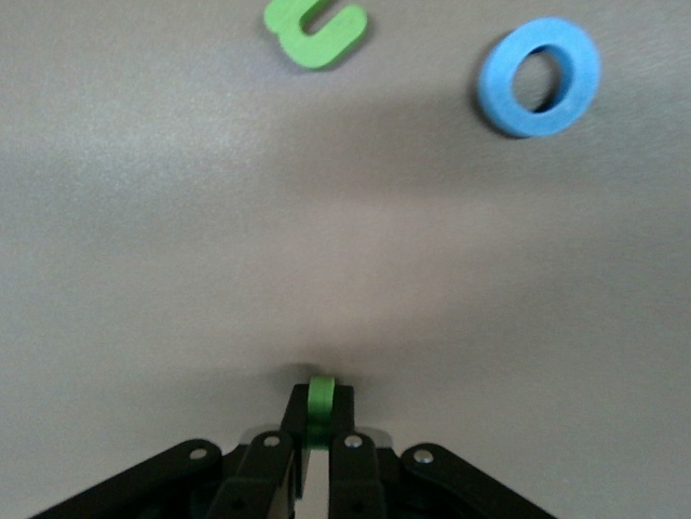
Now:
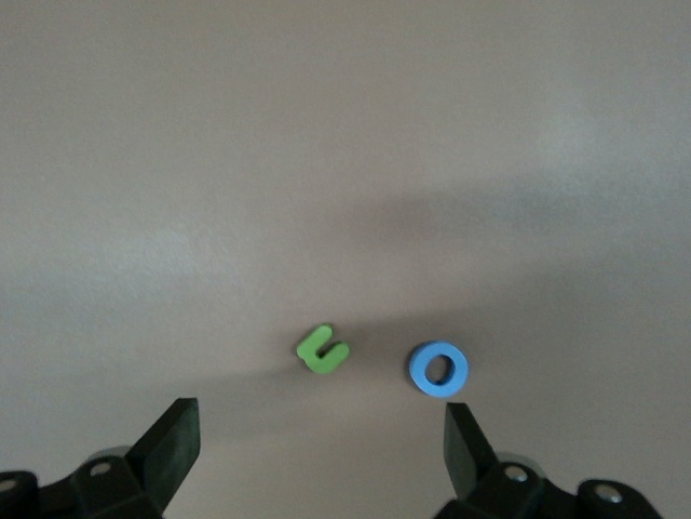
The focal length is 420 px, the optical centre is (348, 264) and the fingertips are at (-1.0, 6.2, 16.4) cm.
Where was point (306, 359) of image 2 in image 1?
[281, 33]
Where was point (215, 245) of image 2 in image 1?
out of view
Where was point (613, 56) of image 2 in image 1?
out of view
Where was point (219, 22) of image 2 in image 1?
out of view
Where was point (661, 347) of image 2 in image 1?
out of view
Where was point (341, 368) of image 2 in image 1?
[351, 62]
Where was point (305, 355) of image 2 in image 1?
[278, 23]
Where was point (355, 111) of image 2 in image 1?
out of view
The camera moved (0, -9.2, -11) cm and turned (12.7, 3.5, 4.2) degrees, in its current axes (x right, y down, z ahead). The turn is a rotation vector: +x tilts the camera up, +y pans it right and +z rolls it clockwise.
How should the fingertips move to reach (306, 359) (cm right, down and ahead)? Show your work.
In image 1: (281, 33)
Lens distortion: small
Without the rotation = (281, 33) rotated by (-12.7, -3.5, -4.2) degrees = (249, 146)
Parallax in y = 146 - 359 = -213 px
Pixels from centre = 146 - 264 = -118 px
Depth = (focal length * move down - pixels from centre * move ahead) / parallax = (420 * (-9.2) - (-118) * (-11)) / (-213) = (-3864 - 1298) / (-213) = -5162 / (-213) = 24.2 cm
Right of the camera = (x - centre x) * depth / focal length = (306 - 348) * 24.2 / 420 = -2.4 cm
Down from the camera = (y - centre y) * depth / focal length = (359 - 264) * 24.2 / 420 = 5.5 cm
Offset = (right, down, depth) - fingertips = (-2.4, 5.5, 24.2) - (-1.0, 6.2, 16.4) = (-1.4, -0.7, 7.8) cm
Would closing now pinch that exact spot? no
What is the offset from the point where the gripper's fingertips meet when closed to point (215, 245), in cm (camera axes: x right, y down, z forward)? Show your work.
In image 1: out of view, so can't triangulate
Depth ≈ 24.1 cm
Right of the camera = (x - centre x) * depth / focal length = (215 - 348) * 24.1 / 420 = -7.6 cm
Down from the camera = (y - centre y) * depth / focal length = (245 - 264) * 24.1 / 420 = -1.1 cm
Offset = (right, down, depth) - fingertips = (-7.6, -1.1, 24.1) - (-1.0, 6.2, 16.4) = (-6.6, -7.3, 7.7) cm
Would closing now pinch that exact spot? no
